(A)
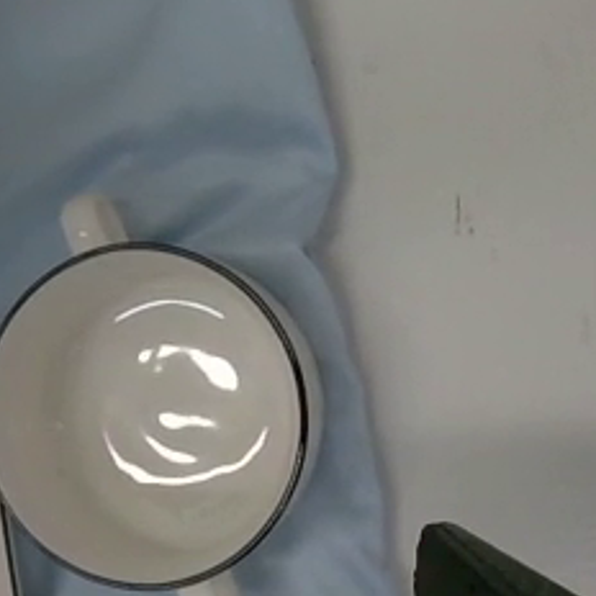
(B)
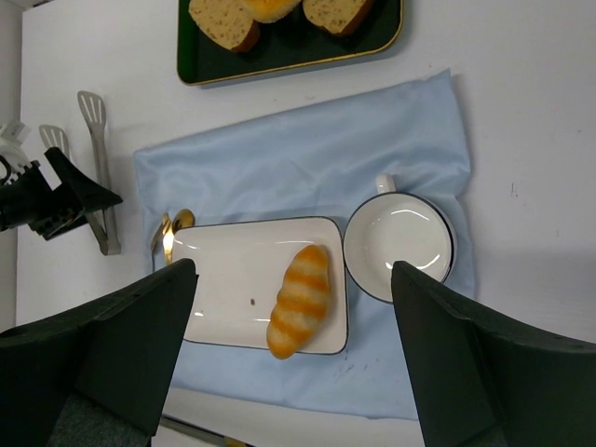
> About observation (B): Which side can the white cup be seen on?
right
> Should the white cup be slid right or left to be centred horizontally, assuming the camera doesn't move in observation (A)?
right
